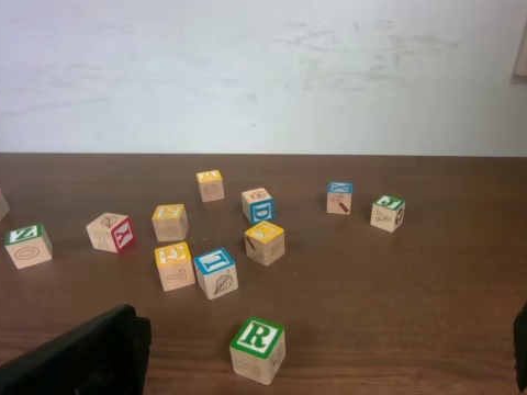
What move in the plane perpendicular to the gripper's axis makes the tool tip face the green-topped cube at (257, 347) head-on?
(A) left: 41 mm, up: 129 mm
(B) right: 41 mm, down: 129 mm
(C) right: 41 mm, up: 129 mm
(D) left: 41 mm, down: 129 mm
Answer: D
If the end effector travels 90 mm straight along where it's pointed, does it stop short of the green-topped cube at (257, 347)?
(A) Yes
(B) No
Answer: A
